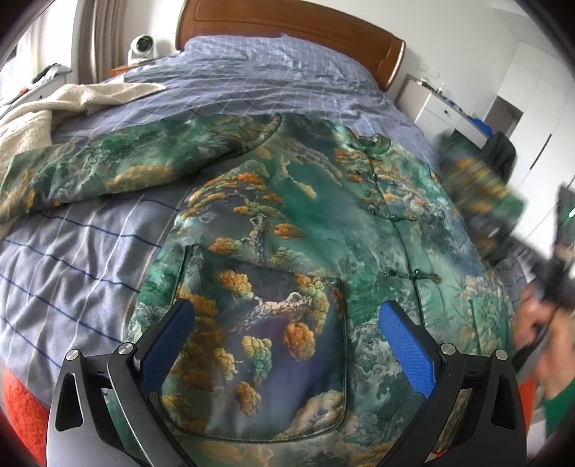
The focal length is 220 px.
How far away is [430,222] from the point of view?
274 mm

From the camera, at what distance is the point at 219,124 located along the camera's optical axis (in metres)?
0.286

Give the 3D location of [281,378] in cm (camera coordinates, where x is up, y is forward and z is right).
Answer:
(-9.1, 12.6, -0.2)

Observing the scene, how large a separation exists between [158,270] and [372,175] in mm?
326

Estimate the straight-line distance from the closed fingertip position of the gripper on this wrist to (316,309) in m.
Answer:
0.045

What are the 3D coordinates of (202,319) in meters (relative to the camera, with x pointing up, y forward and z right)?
(-0.054, 0.136, -0.056)

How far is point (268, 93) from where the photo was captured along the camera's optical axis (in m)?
0.555

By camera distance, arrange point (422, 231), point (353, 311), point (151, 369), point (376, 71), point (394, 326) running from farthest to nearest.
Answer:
point (376, 71), point (422, 231), point (353, 311), point (394, 326), point (151, 369)

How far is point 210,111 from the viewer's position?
381mm

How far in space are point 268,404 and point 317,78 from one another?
1.323 metres

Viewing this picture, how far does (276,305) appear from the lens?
0.157m

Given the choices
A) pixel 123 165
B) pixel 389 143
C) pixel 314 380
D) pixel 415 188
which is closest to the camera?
pixel 314 380

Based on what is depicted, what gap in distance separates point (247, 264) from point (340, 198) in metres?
0.146

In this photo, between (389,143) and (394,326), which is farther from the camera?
(389,143)

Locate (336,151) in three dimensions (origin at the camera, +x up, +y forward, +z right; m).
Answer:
(0.148, 0.351, 0.086)

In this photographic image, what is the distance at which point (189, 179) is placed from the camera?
0.796ft

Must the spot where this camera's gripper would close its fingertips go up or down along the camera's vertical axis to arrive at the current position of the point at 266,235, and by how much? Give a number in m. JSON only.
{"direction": "up", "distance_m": 0.038}

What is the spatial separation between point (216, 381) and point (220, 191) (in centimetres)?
16.8

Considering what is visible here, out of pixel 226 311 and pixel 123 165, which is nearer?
pixel 226 311

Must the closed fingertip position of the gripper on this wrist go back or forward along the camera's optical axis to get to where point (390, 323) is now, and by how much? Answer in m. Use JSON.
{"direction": "back", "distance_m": 0.032}

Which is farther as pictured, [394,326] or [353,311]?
[353,311]

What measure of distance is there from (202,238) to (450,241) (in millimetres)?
323

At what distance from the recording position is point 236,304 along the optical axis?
5.87 inches

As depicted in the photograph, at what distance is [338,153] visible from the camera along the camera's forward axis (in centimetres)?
35.2

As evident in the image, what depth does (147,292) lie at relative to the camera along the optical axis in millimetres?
135

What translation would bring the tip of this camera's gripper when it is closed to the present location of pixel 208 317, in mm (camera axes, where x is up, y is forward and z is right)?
(-18, 7, -52)

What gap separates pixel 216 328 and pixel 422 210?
1.043ft
